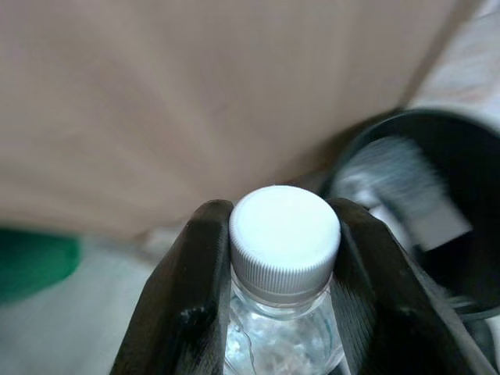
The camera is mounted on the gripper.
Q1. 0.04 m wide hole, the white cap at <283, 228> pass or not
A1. yes

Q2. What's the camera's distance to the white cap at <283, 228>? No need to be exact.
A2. 0.08 m

